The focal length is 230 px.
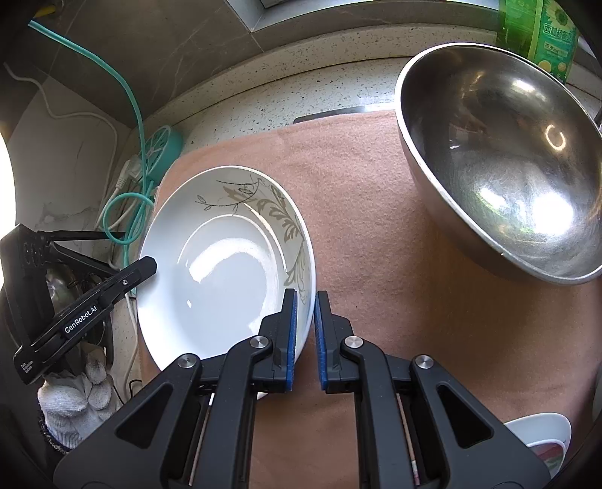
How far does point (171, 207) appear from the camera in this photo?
0.17 metres

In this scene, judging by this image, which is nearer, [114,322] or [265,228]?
[265,228]

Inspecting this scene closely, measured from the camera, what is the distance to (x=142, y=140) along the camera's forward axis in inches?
9.47

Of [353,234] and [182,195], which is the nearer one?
[353,234]

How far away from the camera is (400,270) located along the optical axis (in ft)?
0.40

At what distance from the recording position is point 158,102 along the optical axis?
0.941ft

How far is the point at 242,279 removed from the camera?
0.493ft

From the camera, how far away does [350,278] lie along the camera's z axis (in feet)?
0.44

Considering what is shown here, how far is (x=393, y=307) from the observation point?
11.9 centimetres

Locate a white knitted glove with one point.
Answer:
(72,406)

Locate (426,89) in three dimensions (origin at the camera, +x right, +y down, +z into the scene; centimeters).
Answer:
(6.2, -7.5, 8.5)

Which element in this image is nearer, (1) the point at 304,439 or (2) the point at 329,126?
(1) the point at 304,439

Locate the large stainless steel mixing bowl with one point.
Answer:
(500, 158)

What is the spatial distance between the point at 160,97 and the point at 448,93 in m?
0.40

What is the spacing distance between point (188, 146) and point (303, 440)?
37.2cm

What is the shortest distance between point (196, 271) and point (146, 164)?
0.23 meters

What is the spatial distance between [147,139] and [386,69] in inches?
16.39

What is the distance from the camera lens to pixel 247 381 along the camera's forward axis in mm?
58

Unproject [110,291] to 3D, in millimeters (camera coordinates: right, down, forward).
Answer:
(-150, 40, 132)
